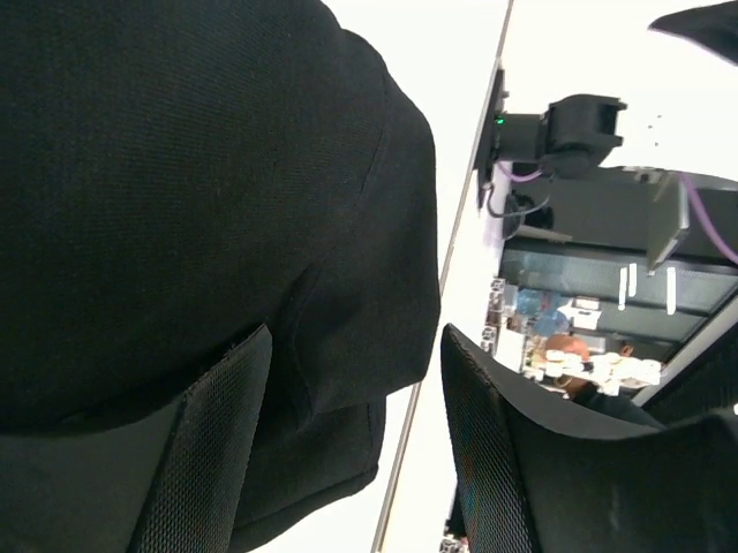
Question: Estimate how far from the lens the surface at (x=270, y=296) is. Round it.
Answer: 13 cm from the camera.

Question: Let me know the depth of the surface at (x=612, y=429). Round it.
Answer: Estimated at 7 cm.

Question: In this photo, does the surface at (x=460, y=93) lie less than 30 cm from the point the shot was taken from? Reply YES or NO.
Answer: NO

Question: Compared to the surface at (x=170, y=464), how much farther from the lens is the surface at (x=717, y=43)? Round it.
Answer: By about 25 cm.

Question: Quick sanity check: the surface at (x=558, y=220) more than 300 cm out from the camera? Reply YES or NO.
Answer: YES

Question: What's the distance to the surface at (x=413, y=387) from the camera position? Round it.
Answer: It's roughly 42 cm from the lens.

